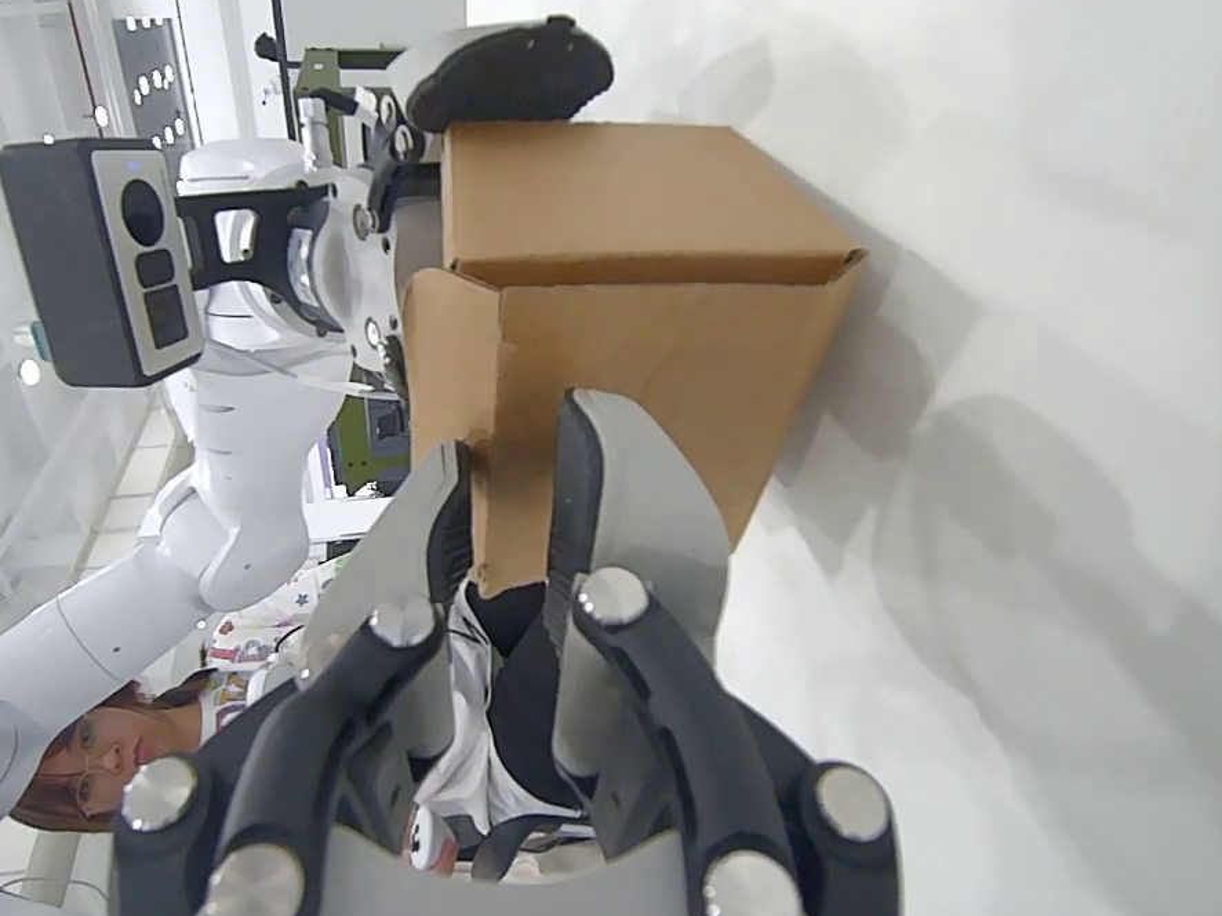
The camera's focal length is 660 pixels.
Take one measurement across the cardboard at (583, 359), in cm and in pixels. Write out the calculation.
Real size: about 9.1 cm
Edges: (407, 359), (821, 359)
Size in the image = 821 - 407 = 414 px
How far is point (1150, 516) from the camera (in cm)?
9.0
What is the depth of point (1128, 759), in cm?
9.5
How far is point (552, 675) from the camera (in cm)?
77.0
